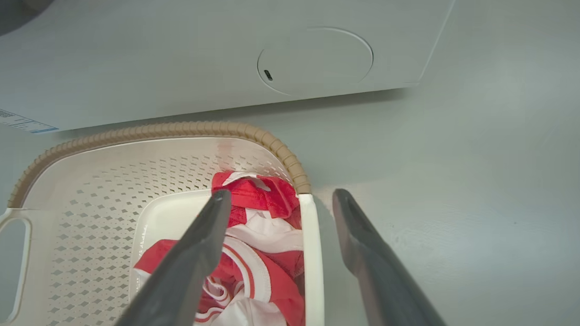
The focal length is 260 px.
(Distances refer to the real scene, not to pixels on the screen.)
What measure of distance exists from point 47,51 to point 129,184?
0.148m

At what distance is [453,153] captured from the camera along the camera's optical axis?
296 mm

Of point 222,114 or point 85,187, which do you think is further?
point 222,114

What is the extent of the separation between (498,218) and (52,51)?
0.465 m

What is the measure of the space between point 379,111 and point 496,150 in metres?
0.136

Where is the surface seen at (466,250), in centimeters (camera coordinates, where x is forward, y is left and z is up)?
(25.9, -18.6, -9.2)

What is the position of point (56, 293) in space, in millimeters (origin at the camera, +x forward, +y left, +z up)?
(252, 249, -138)

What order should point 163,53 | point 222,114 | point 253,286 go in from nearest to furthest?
point 253,286 < point 163,53 < point 222,114

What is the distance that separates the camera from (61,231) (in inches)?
10.57

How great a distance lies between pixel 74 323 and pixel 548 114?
0.570 m

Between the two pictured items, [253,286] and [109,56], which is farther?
[109,56]

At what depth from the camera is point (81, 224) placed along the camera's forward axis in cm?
28.6

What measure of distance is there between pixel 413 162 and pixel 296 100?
17.3 centimetres

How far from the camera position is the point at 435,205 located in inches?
11.11

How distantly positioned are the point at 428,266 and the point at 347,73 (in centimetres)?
22.2

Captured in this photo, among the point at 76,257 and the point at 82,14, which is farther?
the point at 76,257

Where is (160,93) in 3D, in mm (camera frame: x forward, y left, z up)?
(309, 151, 81)

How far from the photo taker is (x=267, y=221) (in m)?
0.243

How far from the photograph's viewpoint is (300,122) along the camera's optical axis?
0.358 m

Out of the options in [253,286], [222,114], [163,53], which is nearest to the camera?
[253,286]

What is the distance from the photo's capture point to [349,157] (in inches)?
12.80

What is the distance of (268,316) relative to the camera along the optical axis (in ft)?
0.604

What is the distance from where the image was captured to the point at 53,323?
0.783 ft
